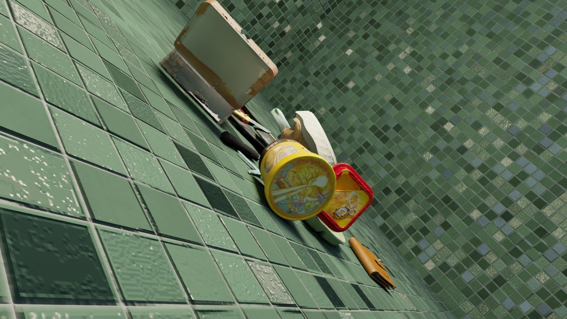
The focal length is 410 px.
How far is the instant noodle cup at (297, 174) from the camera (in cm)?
70.0
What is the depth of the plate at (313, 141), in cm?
114.5
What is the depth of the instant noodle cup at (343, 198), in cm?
83.7
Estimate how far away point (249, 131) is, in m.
0.97
